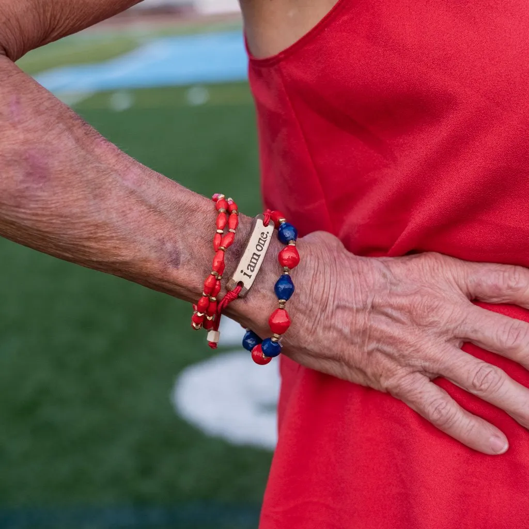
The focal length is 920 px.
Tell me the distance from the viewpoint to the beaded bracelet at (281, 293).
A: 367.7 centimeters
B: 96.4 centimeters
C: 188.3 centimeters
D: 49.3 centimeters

D

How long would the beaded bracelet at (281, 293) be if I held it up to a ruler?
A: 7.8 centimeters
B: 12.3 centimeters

A

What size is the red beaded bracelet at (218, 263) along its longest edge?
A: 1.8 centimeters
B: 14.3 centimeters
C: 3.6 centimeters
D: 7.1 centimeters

D

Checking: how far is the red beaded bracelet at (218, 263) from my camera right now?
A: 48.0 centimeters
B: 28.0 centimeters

A

